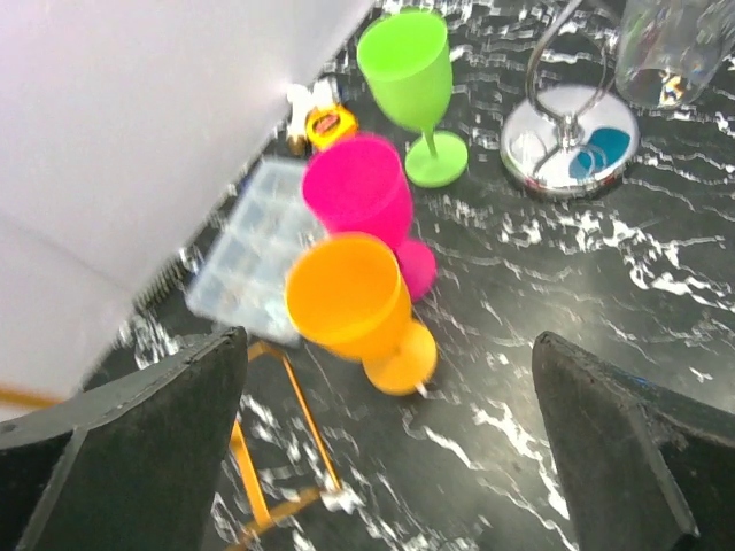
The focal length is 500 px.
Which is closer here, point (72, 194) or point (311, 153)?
point (72, 194)

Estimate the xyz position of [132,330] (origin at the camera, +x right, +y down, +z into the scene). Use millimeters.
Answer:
(-285, 67, 618)

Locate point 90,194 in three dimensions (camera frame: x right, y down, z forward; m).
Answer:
(-0.290, -0.085, 0.534)

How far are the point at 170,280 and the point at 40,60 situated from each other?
268mm

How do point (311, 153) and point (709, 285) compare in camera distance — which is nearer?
point (709, 285)

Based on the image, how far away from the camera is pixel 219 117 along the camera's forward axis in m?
0.624

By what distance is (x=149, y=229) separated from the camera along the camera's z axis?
605 mm

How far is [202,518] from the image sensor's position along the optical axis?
118 millimetres

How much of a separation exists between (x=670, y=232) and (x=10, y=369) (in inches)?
26.93

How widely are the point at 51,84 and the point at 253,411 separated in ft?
1.192

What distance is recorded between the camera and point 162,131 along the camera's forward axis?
0.572 meters

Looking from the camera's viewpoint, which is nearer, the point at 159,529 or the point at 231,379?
the point at 159,529

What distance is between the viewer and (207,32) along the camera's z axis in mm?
571

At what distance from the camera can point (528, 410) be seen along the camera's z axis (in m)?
0.432

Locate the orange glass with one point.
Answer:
(353, 301)

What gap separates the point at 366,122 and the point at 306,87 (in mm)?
131

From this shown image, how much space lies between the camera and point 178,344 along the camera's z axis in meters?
0.583

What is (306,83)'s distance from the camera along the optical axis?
28.10 inches
